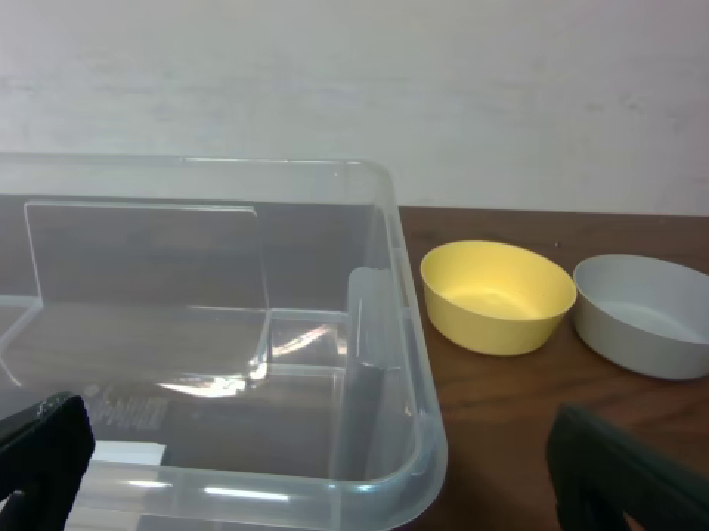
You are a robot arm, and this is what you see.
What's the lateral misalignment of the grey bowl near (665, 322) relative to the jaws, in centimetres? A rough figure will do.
right: 30
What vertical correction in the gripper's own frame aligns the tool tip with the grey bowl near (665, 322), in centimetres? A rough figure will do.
down: 14
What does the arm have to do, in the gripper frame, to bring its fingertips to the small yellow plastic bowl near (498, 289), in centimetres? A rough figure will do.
right: 17 / down: 14 / forward: 32
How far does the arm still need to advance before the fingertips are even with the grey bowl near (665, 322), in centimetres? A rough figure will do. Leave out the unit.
28
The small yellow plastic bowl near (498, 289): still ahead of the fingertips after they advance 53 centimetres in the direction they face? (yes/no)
No
